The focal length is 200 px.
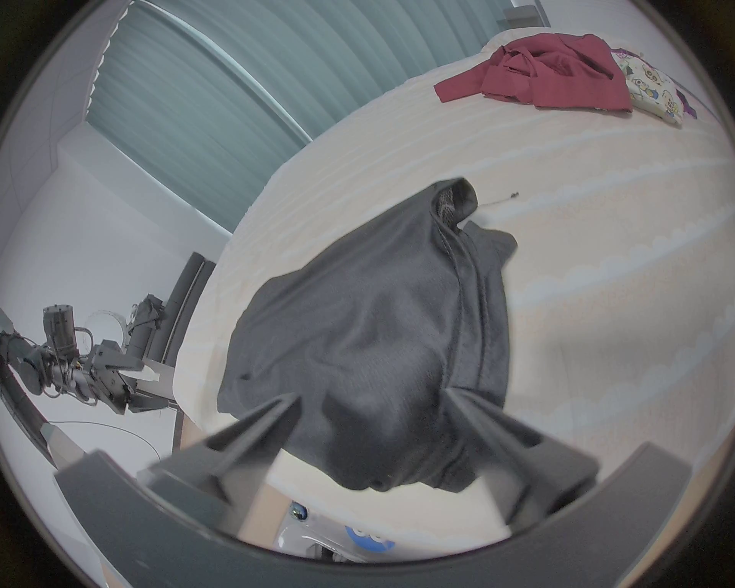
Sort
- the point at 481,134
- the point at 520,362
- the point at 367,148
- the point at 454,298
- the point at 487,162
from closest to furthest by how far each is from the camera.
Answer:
1. the point at 520,362
2. the point at 454,298
3. the point at 487,162
4. the point at 481,134
5. the point at 367,148

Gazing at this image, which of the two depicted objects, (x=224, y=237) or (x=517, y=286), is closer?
(x=517, y=286)

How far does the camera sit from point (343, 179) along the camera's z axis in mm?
349

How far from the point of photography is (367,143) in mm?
395

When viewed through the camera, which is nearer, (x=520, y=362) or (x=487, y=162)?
(x=520, y=362)

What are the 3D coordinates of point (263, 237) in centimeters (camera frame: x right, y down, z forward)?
(-26.6, -14.7, 46.7)

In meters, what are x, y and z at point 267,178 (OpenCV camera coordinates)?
(-0.920, -1.075, 1.558)

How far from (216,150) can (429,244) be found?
2140 mm

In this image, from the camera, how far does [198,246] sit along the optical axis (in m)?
1.785

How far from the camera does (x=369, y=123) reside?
0.502m

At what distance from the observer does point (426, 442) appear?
89mm

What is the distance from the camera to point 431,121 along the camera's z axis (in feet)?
0.937

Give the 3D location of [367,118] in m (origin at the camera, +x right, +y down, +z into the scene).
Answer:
(0.002, -0.642, 0.575)

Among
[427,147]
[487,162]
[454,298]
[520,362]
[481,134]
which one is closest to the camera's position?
[520,362]

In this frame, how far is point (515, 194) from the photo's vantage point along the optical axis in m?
0.135

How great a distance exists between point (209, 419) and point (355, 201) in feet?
1.393

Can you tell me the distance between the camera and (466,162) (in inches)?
7.22

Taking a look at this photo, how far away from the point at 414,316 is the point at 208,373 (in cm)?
41.3

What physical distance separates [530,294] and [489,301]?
2.9cm

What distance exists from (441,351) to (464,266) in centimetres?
5.6

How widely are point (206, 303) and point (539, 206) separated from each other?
826 millimetres

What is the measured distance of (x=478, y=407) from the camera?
7.8 centimetres

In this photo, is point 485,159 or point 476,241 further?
point 485,159
